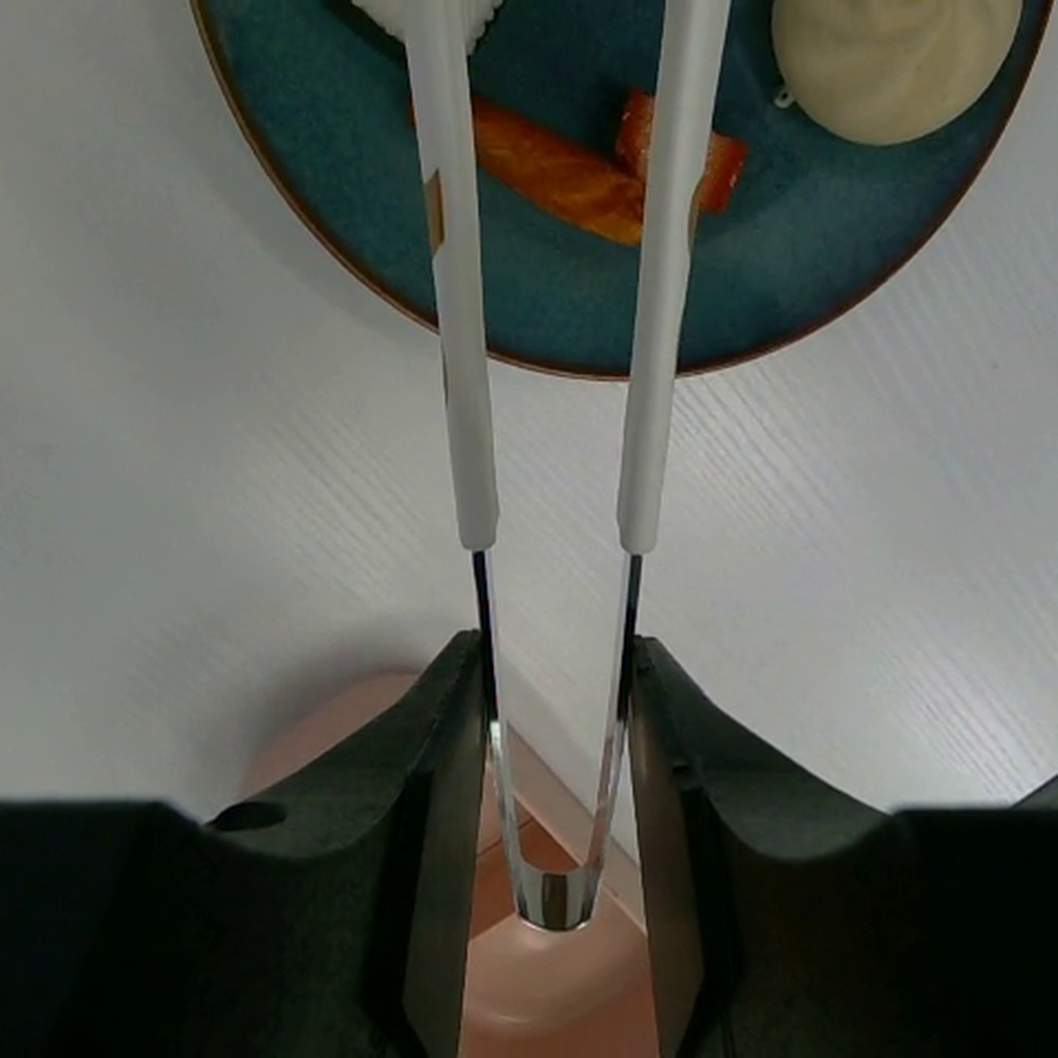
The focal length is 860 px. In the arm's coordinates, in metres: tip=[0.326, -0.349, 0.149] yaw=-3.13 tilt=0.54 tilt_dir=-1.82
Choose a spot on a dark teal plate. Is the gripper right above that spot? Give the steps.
Dark teal plate: at (827, 214)
Where the gripper would land: (504, 454)
Gap right in the image ≈ 0.091 m
Gap up in the image ≈ 0.073 m
Image right, in the arm's axes = (cos(yaw), sin(yaw)) = (cos(-3.13), sin(-3.13)) = (-1.000, -0.012)
Image up, in the arm's axes = (-sin(yaw), cos(yaw)) = (0.012, -1.000)
Move = gap right × image right + gap up × image up = 0.091 × (-1.000, -0.012) + 0.073 × (0.012, -1.000) = (-0.090, -0.074) m
Goal = tip + move = (0.326, -0.349) + (-0.090, -0.074) = (0.236, -0.423) m
Distance to move = √((-0.090)² + (-0.074)²) = 0.117 m
Lined up (within 0.02 m)? 0.117 ≥ 0.02, so no
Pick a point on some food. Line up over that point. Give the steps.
Food: at (882, 71)
Where the gripper would land: (504, 454)
Gap right in the image ≈ 0.089 m
Gap up in the image ≈ 0.105 m
Image right, in the arm's axes = (cos(yaw), sin(yaw)) = (cos(-3.13), sin(-3.13)) = (-1.000, -0.012)
Image up, in the arm's axes = (-sin(yaw), cos(yaw)) = (0.012, -1.000)
Move = gap right × image right + gap up × image up = 0.089 × (-1.000, -0.012) + 0.105 × (0.012, -1.000) = (-0.088, -0.106) m
Goal = tip + move = (0.326, -0.349) + (-0.088, -0.106) = (0.238, -0.455) m
Distance to move = √((-0.088)² + (-0.106)²) = 0.138 m
Lined up before the move (within 0.02 m)? 0.138 ≥ 0.02, so no
